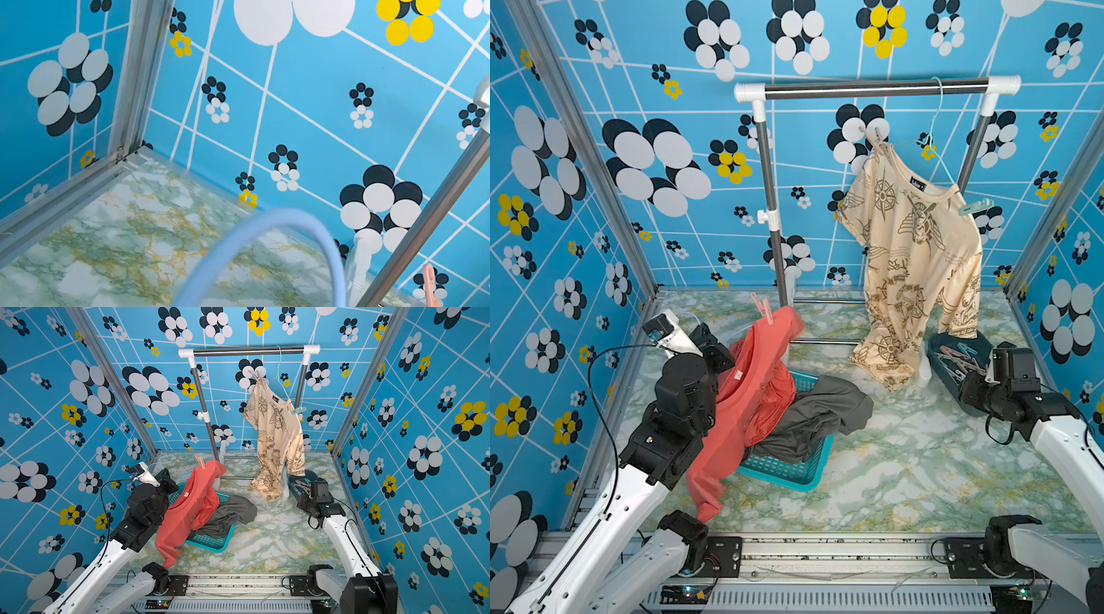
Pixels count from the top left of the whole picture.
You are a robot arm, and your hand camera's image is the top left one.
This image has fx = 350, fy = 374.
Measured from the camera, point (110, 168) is 640 mm away.
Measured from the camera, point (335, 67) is 529 mm away.
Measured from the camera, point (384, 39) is 485 mm away.
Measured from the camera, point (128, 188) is 604 mm away.
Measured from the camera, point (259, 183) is 664 mm away.
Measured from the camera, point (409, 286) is 625 mm away.
